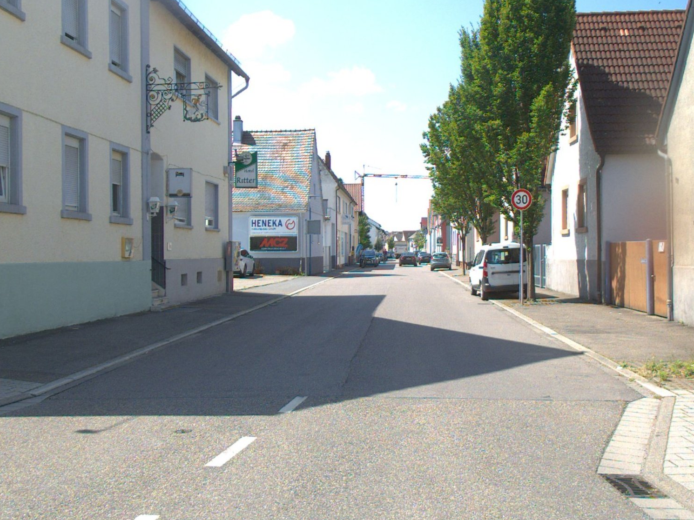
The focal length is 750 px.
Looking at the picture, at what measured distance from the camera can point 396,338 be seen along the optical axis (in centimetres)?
1351

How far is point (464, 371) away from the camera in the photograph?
980 centimetres

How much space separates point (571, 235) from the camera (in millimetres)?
25525

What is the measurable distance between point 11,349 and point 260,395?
5.73 metres

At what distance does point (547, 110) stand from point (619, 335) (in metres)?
8.82

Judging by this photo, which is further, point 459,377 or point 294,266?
point 294,266

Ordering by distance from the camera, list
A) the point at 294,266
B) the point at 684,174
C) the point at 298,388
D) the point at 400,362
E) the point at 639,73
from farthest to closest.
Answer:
the point at 294,266 > the point at 639,73 > the point at 684,174 > the point at 400,362 > the point at 298,388

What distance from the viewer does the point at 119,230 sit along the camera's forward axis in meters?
17.7

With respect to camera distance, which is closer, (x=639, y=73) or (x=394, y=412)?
(x=394, y=412)

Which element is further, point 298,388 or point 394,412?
point 298,388

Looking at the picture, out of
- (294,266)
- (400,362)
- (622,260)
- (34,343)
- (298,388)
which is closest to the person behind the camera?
(298,388)

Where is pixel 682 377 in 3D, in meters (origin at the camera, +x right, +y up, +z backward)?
(4.02, -1.35, -9.05)

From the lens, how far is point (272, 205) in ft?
156

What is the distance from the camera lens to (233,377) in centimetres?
956

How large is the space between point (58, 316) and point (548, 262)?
2009 centimetres

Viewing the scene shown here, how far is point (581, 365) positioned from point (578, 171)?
50.4 feet

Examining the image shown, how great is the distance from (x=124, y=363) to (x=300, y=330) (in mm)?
4709

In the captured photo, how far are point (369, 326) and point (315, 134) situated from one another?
1460 inches

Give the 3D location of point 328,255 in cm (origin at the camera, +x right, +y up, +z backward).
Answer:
(-149, 37, -5960)

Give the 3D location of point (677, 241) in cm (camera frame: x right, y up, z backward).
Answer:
(703, 37, -1604)

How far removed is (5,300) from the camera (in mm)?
12910

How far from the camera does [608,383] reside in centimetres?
902

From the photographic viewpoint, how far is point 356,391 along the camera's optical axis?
8.46 meters
